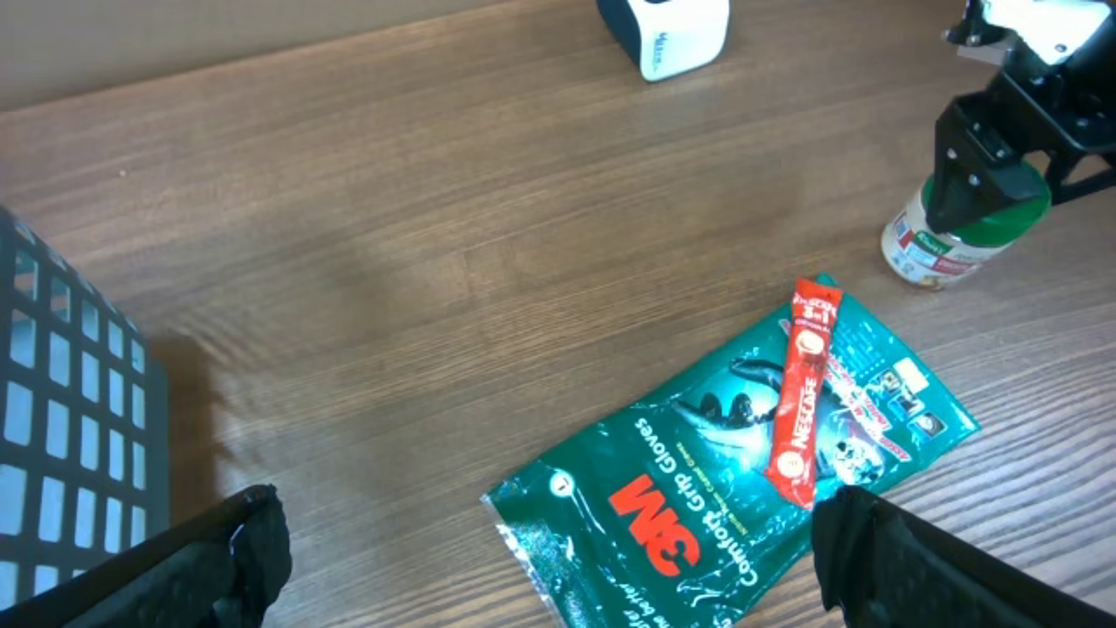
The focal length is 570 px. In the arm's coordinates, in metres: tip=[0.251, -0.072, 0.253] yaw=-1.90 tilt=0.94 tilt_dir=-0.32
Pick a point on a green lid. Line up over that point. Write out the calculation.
Green lid: at (1001, 227)
Where the gripper would land: (560, 581)
Gap right in the image ≈ 0.267 m
Gap up in the image ≈ 0.193 m
Image right, in the arm's axes = (cos(yaw), sin(yaw)) = (cos(-1.90), sin(-1.90)) = (-0.323, -0.946)
Image up, in the arm's axes = (-sin(yaw), cos(yaw)) = (0.946, -0.323)
Move = gap right × image right + gap up × image up = 0.267 × (-0.323, -0.946) + 0.193 × (0.946, -0.323) = (0.096, -0.315) m
Target = tip + move = (0.251, -0.072) + (0.096, -0.315) = (0.347, -0.387) m
Distance to move = √(0.096² + (-0.315)²) = 0.329 m
Already lined up (within 0.02 m)? 0.329 ≥ 0.02, so no
